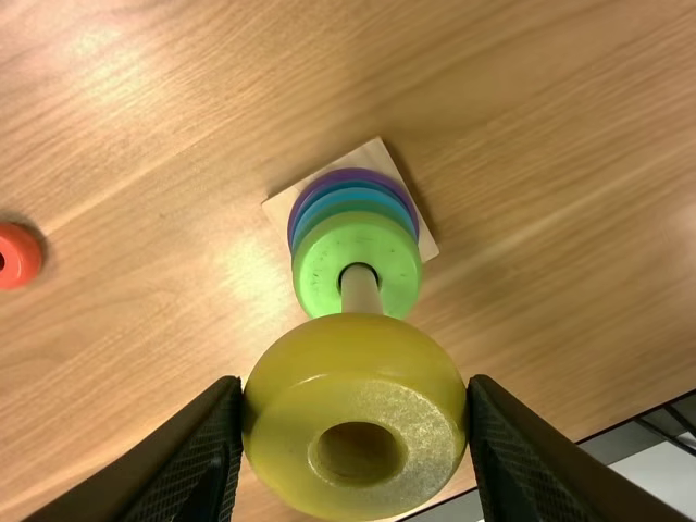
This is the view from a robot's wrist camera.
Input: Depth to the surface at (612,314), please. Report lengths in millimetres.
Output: ~313 millimetres
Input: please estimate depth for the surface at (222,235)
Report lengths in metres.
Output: ~0.284 metres
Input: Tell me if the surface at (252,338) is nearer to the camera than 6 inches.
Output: No
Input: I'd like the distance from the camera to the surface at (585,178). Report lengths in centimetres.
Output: ~28.2 centimetres
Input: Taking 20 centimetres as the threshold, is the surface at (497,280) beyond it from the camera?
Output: Yes
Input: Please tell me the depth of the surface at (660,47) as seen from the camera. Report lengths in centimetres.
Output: ~26.0 centimetres
